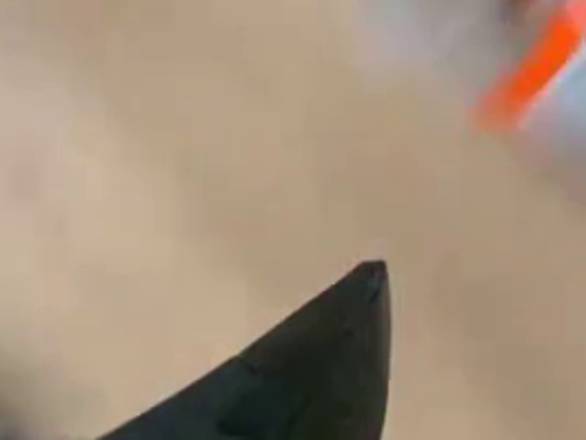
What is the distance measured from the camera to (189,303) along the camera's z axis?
352 mm

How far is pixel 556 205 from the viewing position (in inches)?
10.76

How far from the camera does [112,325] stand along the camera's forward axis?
0.372 metres

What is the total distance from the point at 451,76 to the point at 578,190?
0.068 m

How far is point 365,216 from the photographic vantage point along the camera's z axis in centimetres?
30.8

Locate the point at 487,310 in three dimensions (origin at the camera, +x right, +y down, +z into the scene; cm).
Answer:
(8.2, 3.8, 29.5)

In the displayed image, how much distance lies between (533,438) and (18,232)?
26.0 cm

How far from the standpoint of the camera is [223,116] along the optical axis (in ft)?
1.066

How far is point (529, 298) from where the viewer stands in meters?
0.286

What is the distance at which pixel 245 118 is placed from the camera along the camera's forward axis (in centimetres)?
32.1

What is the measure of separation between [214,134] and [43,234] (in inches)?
4.11

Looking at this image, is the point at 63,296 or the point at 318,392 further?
the point at 63,296

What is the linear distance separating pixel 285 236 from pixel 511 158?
0.106 m

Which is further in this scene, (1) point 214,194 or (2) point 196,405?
(1) point 214,194

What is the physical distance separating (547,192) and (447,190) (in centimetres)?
4.1

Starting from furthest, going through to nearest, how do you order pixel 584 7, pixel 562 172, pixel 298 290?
pixel 298 290
pixel 562 172
pixel 584 7

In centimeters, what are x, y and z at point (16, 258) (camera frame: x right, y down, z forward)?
(-12.8, 1.8, 38.5)

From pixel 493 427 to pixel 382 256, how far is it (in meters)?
0.089

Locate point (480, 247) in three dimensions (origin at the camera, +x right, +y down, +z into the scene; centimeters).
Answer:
(7.8, 1.2, 29.0)

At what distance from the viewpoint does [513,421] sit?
0.985 feet

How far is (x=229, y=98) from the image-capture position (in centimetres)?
32.2

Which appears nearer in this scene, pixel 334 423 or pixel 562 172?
pixel 334 423

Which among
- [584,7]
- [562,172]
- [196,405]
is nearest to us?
[196,405]
